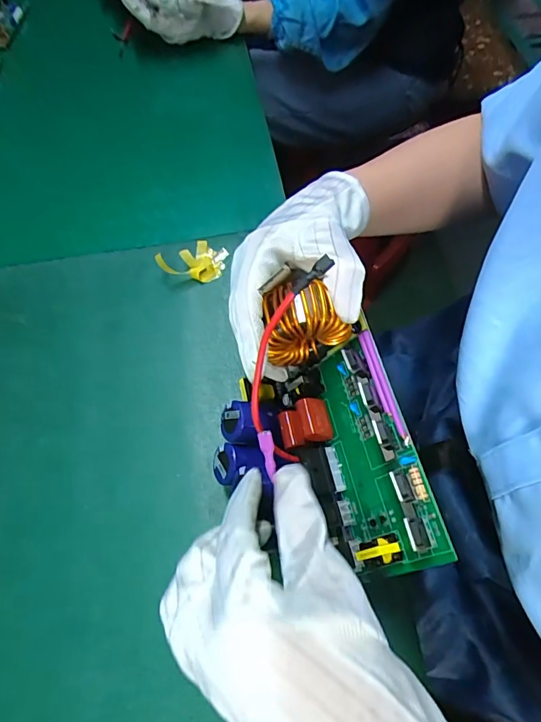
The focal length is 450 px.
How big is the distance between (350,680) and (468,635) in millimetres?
265

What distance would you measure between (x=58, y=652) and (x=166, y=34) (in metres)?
0.706

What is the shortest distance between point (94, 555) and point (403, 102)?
0.881m

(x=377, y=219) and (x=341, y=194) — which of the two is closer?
(x=341, y=194)

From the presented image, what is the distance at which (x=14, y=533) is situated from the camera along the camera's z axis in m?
0.346

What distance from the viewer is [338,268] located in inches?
10.76

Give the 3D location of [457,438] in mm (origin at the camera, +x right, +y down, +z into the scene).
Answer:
(158, 65, 376)

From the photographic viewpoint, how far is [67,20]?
2.164 feet

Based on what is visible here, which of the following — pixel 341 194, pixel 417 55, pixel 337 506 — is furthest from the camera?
pixel 417 55

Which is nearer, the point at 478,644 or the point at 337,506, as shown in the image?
the point at 337,506

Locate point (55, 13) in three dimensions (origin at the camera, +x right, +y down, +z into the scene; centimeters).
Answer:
(-31.6, -51.0, 65.5)

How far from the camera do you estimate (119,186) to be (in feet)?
2.523

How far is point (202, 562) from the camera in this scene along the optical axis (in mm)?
220

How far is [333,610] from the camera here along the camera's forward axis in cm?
18.4

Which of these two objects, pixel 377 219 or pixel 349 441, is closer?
pixel 349 441

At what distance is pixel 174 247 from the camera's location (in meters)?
0.462

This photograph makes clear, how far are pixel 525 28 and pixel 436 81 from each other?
150.9cm

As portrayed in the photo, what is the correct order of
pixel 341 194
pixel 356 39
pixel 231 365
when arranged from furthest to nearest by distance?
pixel 356 39
pixel 231 365
pixel 341 194

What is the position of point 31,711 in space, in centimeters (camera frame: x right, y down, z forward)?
(-15.9, 23.4, 29.7)

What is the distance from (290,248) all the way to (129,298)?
0.223 metres

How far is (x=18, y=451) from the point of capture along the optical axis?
37.2 centimetres

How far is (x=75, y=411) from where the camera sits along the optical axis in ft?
1.278

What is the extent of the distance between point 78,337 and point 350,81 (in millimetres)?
628
